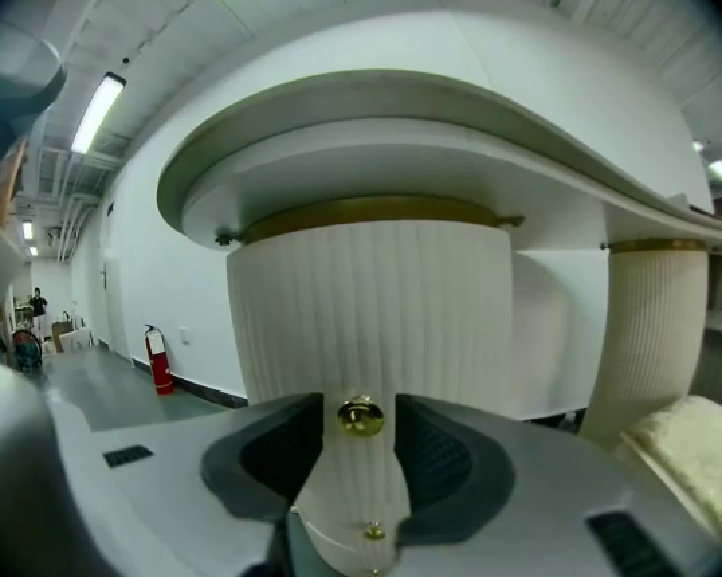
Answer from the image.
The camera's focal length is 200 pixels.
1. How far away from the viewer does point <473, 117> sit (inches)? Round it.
It's about 3 inches away.
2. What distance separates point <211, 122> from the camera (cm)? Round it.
Roughly 6 centimeters from the viewpoint.
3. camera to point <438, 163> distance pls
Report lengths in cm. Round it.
It's about 9 centimeters away.
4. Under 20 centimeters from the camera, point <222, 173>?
Yes
